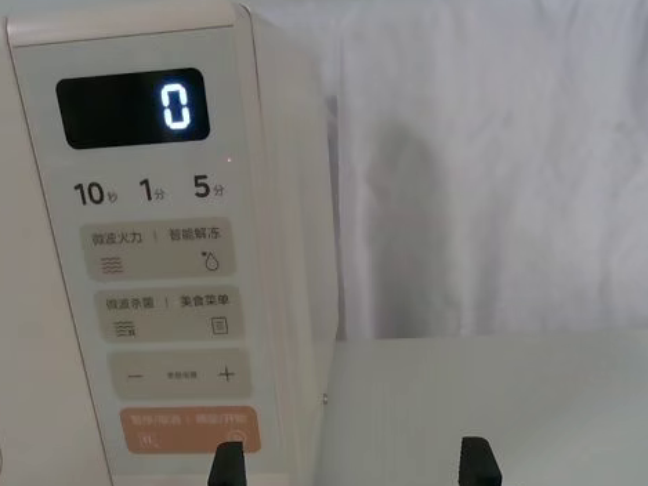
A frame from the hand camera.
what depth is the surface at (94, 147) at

0.195 m.

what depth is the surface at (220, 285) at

0.205 m.

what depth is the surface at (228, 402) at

0.219 m.

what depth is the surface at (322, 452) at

0.341 m.

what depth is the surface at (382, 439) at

0.350 m.

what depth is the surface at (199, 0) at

0.185 m.

